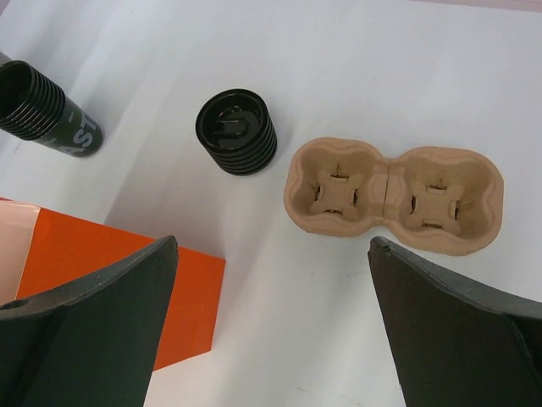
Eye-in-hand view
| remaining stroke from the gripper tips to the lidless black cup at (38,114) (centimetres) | 27.0 |
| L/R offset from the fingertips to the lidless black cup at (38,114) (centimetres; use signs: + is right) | -29.8 |
